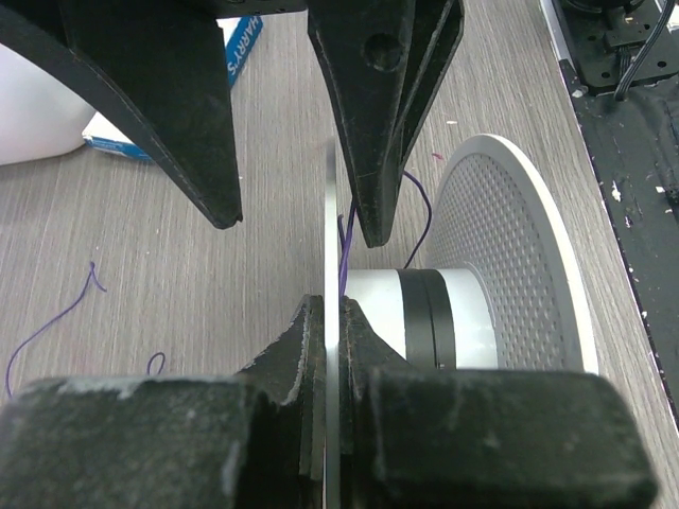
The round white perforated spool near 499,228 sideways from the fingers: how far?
6.0 centimeters to the right
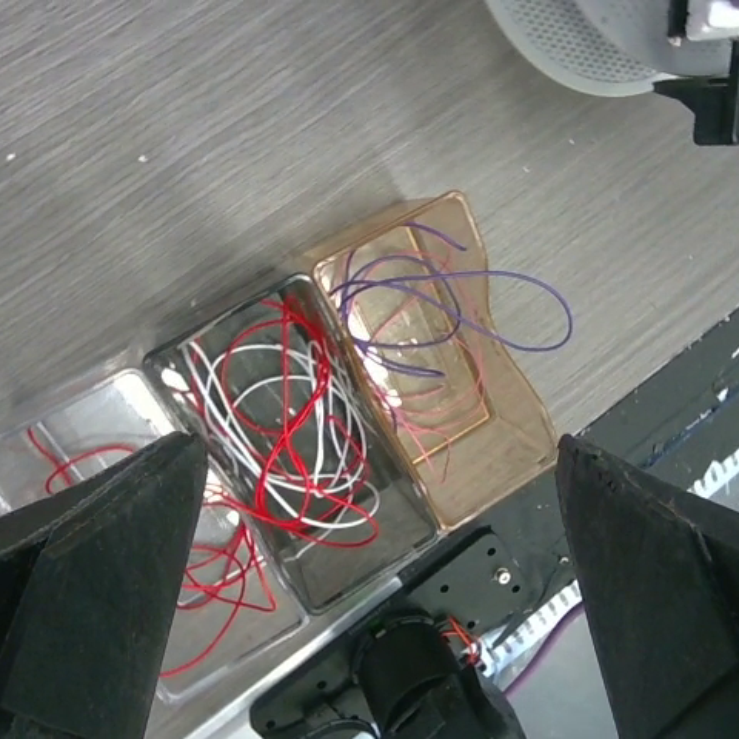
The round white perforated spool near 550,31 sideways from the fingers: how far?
8.7 centimeters to the right
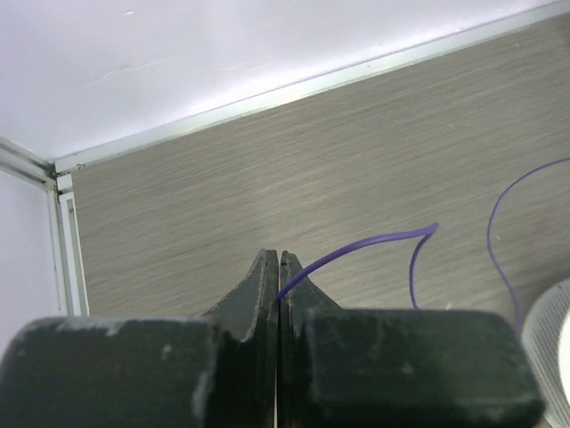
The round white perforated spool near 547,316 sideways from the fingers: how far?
30.4 centimeters to the right
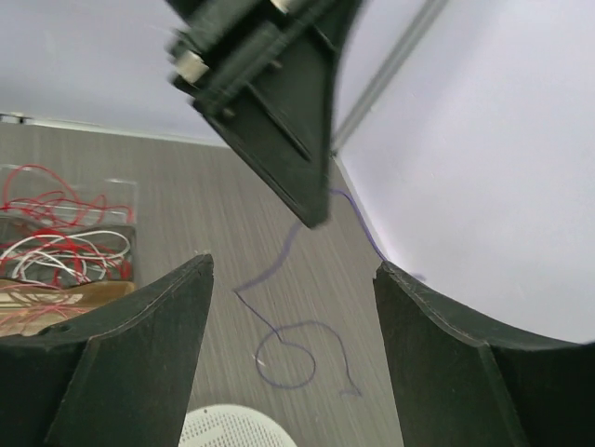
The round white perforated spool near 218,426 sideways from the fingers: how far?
8.3 centimeters to the left
